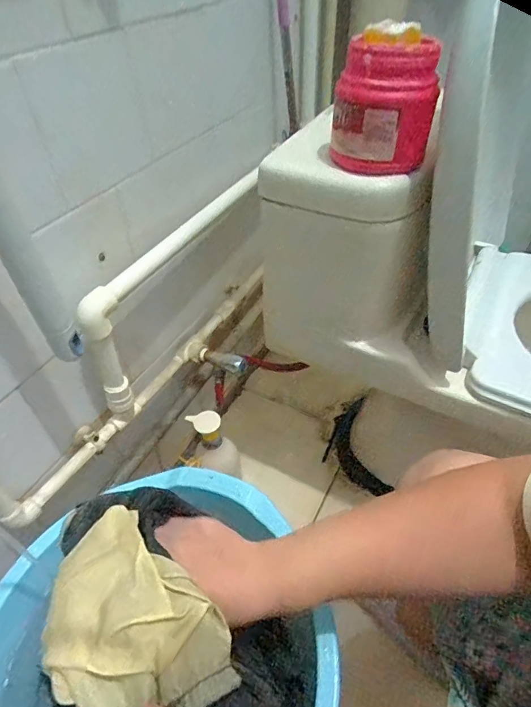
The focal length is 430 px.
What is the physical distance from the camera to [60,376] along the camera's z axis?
0.587 metres

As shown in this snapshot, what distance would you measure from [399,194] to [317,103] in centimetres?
64.2

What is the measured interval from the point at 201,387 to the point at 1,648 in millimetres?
473

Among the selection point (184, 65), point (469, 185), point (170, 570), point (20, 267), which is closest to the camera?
point (170, 570)

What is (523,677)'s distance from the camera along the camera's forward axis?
1.141ft

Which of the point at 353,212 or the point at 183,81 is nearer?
the point at 353,212

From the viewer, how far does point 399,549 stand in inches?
12.85

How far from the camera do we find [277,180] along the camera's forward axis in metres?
0.489

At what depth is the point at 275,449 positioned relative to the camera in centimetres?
114.7

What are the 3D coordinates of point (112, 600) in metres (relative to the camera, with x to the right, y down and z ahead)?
(-0.078, 0.126, 0.221)

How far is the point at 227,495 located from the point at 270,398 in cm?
60.7

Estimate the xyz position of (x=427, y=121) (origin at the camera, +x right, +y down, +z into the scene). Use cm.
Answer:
(16.4, -23.6, 44.1)

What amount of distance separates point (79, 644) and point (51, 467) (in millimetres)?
444

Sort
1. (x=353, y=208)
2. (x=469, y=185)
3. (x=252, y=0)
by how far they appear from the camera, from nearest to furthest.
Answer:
(x=353, y=208) → (x=469, y=185) → (x=252, y=0)

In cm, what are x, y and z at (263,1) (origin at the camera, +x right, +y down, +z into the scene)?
(-0.3, -58.5, 72.1)

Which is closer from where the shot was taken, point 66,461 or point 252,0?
point 66,461

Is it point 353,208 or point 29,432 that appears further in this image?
point 29,432

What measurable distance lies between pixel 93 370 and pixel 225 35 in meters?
0.659

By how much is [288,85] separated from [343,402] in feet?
2.182

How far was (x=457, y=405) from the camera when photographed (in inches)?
22.21

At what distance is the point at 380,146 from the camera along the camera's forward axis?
42.8 cm

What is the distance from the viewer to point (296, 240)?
53.2 centimetres

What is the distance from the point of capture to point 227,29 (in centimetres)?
77.7
